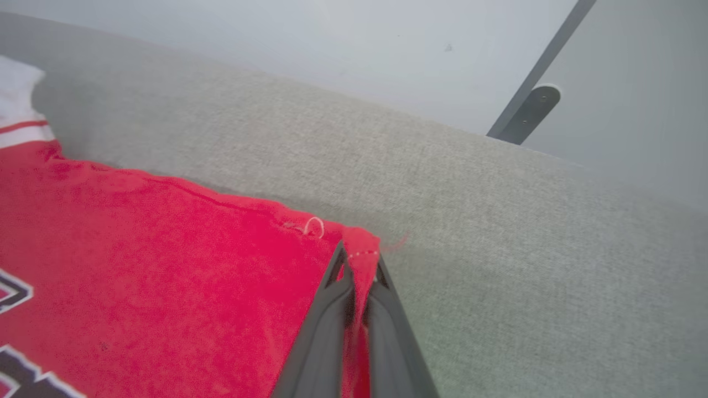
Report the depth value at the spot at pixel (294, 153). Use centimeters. Estimated at 21.5 centimeters.
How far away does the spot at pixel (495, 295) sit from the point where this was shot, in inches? It's about 6.9 inches away.
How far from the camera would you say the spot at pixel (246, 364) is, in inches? It's 5.4 inches away.
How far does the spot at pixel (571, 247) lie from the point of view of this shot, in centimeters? I'd estimate 19.6 centimeters.
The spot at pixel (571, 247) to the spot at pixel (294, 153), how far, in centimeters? Approximately 22.0 centimeters.
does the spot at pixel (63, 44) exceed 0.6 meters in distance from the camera nope
